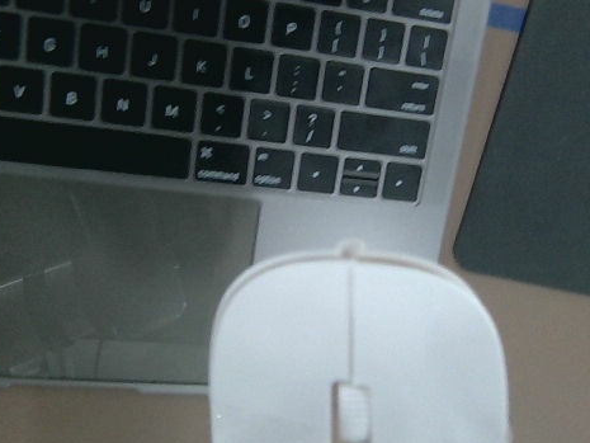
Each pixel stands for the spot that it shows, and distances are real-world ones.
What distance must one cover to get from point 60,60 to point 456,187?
6.95 inches

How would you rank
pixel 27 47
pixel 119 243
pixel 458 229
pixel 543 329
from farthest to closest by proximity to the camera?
pixel 543 329 → pixel 458 229 → pixel 119 243 → pixel 27 47

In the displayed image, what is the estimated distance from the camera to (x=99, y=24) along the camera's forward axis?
228mm

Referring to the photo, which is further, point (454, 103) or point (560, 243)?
point (560, 243)

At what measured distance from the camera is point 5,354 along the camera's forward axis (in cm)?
26.0

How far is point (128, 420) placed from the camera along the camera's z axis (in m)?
0.278

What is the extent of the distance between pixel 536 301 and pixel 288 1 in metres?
0.187

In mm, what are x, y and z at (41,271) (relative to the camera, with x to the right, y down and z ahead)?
(-107, 21, 251)

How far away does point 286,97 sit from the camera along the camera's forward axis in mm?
244

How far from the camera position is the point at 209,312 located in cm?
26.7

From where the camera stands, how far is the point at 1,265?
24.8cm

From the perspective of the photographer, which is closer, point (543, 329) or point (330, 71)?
point (330, 71)

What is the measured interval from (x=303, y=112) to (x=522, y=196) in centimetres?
11.3

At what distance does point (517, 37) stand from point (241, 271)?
160mm

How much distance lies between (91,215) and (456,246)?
0.165 m

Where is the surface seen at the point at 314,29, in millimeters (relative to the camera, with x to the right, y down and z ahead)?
(8, -78, 240)

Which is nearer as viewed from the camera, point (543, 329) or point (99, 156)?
point (99, 156)

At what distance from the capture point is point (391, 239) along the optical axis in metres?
0.269

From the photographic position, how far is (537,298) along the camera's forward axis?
11.56 inches

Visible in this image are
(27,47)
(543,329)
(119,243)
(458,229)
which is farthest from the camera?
(543,329)

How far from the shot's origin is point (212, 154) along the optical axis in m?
0.247

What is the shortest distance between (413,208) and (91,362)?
6.30 inches

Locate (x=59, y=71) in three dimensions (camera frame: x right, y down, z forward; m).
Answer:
(-0.092, -0.058, 0.230)
